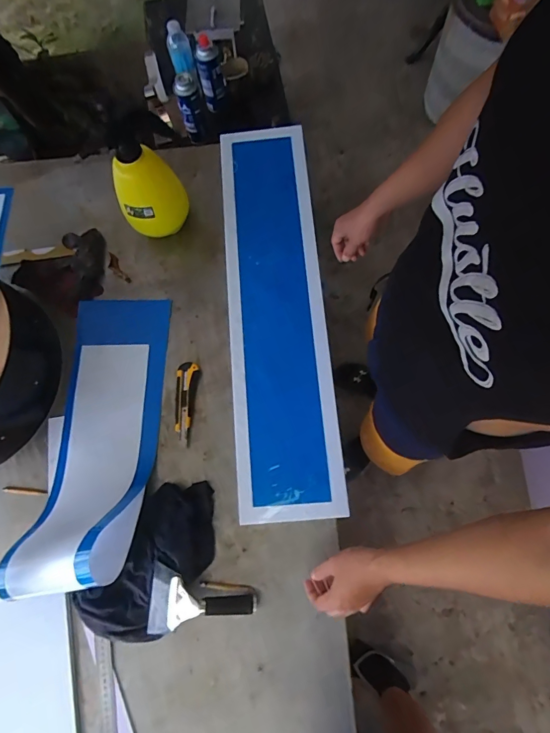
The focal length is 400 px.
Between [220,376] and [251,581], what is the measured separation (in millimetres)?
382

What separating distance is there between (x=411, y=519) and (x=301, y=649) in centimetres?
81.4

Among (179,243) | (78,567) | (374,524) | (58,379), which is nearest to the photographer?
(78,567)

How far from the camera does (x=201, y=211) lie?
95.7cm

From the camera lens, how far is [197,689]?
2.165ft

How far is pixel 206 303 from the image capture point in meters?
0.87

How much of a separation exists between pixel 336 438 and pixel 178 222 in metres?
0.56

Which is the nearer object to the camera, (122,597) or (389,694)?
(122,597)

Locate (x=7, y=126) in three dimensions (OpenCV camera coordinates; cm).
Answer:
(-100.5, -90.0, 149.5)

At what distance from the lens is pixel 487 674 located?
4.075 feet

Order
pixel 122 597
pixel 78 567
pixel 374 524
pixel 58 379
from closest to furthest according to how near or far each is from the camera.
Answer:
pixel 78 567 → pixel 122 597 → pixel 58 379 → pixel 374 524

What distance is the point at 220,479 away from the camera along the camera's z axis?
2.474 feet

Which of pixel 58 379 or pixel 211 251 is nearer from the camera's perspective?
pixel 58 379

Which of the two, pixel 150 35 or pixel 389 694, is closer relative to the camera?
pixel 389 694

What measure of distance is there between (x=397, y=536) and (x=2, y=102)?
6.848ft

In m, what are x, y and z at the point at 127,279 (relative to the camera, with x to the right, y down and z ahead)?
(-0.325, -0.192, 0.875)

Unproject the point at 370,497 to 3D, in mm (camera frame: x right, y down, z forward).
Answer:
(336, 458, 1399)

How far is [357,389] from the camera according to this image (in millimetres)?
1480

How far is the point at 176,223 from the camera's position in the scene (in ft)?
2.79

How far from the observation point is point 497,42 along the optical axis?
141.5cm

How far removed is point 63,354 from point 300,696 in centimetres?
76.3

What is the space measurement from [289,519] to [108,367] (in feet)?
1.54

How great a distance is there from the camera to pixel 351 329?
62.37 inches
